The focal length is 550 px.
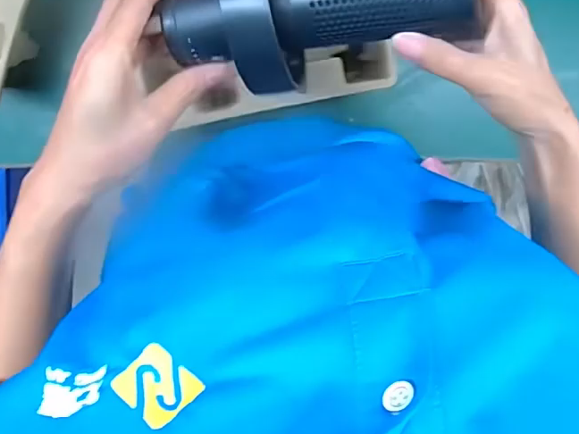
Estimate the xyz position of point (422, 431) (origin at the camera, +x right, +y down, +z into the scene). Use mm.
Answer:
(41, 66, 157)

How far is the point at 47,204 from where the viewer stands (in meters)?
0.283

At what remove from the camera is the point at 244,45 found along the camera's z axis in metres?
0.267

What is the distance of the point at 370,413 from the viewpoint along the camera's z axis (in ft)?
0.532

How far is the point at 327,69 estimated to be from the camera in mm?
467

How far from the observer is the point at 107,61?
0.879 ft

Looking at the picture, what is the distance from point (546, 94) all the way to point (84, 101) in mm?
261

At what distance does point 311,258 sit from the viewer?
0.665ft

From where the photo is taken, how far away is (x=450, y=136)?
597mm

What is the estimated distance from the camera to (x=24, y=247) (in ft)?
0.946

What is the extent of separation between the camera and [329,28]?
27.6cm

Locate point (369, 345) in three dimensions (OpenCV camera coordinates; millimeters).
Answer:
(26, 42, 176)

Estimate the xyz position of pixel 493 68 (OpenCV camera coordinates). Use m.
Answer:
(0.113, -0.081, 0.281)
